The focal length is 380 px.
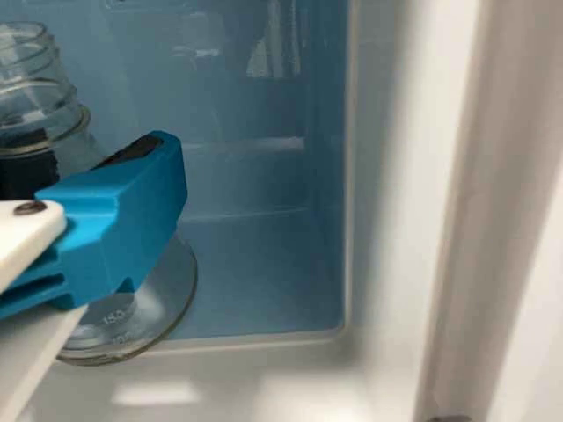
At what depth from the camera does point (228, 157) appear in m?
0.281

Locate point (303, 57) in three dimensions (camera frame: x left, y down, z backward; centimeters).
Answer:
(-1.7, -9.9, -24.6)

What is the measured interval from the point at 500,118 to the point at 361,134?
71 mm

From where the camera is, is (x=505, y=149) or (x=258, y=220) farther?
(x=258, y=220)

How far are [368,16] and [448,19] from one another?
0.179 ft

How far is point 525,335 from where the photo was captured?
0.255 feet

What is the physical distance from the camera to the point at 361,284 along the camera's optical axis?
6.20 inches

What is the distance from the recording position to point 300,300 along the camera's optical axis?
8.43 inches

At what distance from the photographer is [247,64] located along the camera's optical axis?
0.250 metres

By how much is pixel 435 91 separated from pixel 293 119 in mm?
195

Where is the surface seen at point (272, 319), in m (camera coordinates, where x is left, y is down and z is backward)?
(0.003, 0.057, -0.204)

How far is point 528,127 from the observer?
6.7 centimetres

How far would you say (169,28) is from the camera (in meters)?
0.239

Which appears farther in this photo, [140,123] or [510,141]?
[140,123]

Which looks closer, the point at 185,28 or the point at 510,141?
the point at 510,141

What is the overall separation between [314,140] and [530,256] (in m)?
0.195

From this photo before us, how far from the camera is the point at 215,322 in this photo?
0.671 ft

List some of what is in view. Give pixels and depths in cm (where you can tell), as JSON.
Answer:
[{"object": "white sill", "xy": [177, 392], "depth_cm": 17.2}, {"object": "flask", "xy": [36, 71]}, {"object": "incubator", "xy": [263, 294], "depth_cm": 22.1}]
